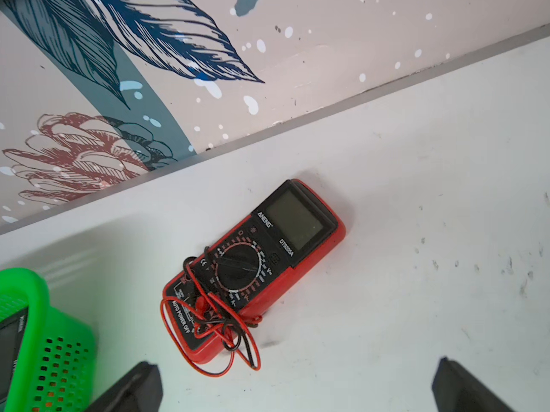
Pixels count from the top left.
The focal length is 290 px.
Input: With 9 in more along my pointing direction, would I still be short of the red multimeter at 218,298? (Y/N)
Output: N
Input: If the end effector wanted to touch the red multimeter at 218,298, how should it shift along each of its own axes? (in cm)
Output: left 7.2 cm, down 9.6 cm, forward 13.8 cm
